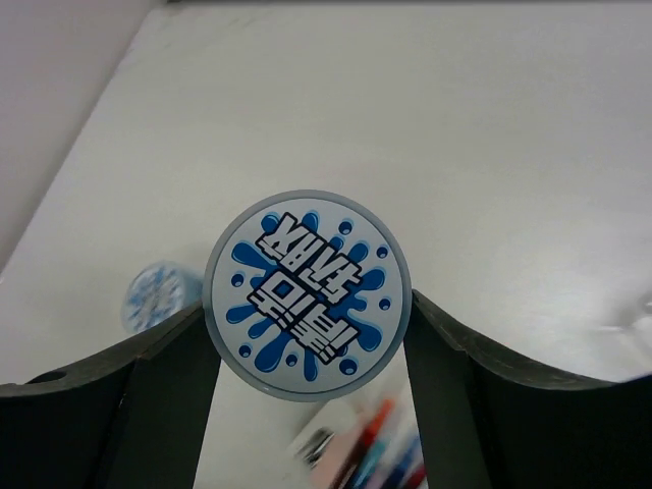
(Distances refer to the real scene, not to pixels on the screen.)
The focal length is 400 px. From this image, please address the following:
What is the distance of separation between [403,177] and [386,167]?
21 millimetres

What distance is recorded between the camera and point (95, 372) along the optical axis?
7.7cm

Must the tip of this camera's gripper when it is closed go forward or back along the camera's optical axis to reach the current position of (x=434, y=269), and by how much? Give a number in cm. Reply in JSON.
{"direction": "forward", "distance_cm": 18.4}

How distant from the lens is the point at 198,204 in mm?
440

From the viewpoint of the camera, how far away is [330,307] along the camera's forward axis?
120mm

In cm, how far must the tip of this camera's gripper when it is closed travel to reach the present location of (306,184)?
26.8

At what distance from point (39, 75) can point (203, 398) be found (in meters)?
0.59

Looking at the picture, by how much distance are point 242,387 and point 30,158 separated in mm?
443

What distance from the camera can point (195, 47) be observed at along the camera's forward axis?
546 millimetres

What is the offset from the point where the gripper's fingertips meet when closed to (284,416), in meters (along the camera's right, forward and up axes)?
(-0.030, 0.180, -0.119)

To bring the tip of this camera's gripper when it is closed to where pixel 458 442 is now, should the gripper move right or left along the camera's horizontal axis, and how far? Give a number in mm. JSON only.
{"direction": "right", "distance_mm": 32}

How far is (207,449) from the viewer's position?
1.118 ft

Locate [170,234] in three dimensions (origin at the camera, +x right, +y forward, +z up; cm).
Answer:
(-17.1, 43.8, 1.4)

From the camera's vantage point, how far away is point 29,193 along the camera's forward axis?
1.771 feet

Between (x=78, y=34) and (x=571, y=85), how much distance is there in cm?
61.0

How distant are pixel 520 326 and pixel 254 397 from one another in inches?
8.74

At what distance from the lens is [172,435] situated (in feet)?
0.31

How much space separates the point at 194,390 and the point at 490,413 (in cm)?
7.9

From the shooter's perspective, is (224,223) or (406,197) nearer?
(406,197)

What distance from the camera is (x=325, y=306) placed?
0.393 feet

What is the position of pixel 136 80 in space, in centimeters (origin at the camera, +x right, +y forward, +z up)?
(-27.0, 56.2, 23.4)

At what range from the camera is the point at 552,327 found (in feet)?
0.95

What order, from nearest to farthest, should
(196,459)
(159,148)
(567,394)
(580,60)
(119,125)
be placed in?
(567,394) → (196,459) → (580,60) → (159,148) → (119,125)

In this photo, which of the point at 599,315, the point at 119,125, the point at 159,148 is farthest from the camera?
the point at 119,125

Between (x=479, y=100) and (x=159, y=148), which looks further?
(x=159, y=148)

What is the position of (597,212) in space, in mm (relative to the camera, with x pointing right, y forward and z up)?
(209, 309, 27)

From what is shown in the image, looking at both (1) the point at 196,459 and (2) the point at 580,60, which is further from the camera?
(2) the point at 580,60
